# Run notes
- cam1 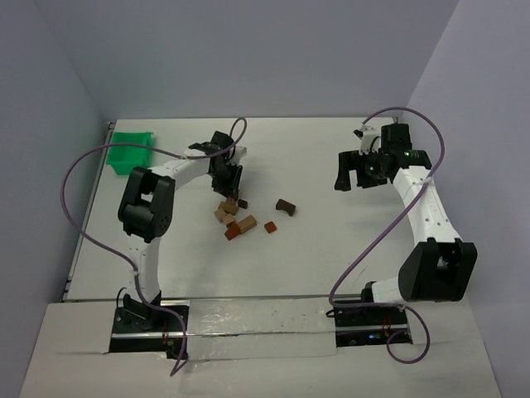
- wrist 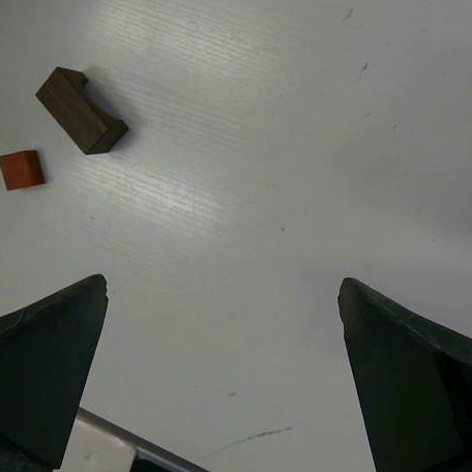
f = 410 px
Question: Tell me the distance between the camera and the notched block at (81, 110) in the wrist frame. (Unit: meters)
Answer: roughly 0.295 m

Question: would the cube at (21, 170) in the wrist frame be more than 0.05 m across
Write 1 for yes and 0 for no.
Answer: 0

